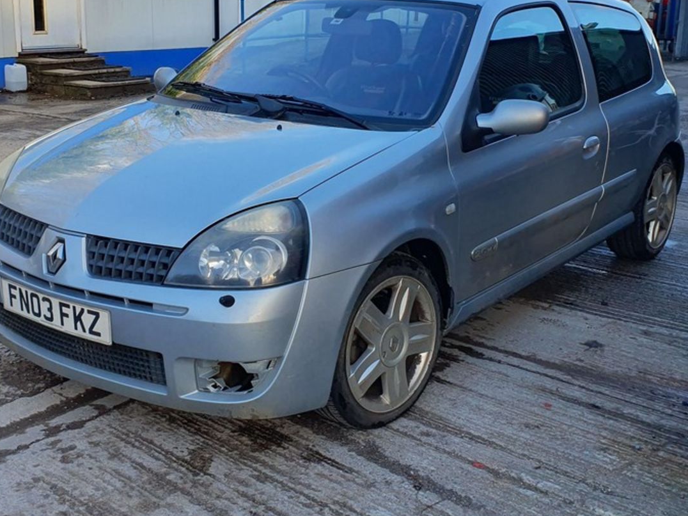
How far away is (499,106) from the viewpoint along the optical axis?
384cm

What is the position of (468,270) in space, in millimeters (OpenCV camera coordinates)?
(528, 53, 3914)

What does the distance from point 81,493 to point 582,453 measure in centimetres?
185

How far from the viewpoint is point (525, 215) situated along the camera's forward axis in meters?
4.26

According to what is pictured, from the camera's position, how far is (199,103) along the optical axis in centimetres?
427

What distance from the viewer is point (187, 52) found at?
1548 cm

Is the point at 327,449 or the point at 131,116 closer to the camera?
the point at 327,449

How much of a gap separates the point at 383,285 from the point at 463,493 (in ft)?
2.60

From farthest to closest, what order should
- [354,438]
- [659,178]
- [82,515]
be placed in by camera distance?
[659,178] → [354,438] → [82,515]

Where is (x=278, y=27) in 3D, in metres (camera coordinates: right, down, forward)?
(-0.34, -1.18, 4.64)

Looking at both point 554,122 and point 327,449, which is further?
point 554,122

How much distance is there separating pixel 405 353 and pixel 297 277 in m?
0.74

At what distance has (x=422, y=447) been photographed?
3.50 metres

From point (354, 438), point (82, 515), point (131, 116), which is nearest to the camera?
point (82, 515)

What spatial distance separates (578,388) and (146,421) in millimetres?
1868

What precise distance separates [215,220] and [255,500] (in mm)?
960

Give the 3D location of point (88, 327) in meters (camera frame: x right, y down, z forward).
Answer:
(-0.89, 0.24, 3.16)

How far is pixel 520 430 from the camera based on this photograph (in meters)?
3.68

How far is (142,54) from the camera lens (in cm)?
1462

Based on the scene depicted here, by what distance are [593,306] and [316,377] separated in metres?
2.41

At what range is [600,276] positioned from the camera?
5.63 m

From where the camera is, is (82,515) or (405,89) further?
(405,89)

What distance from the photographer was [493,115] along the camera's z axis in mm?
3842
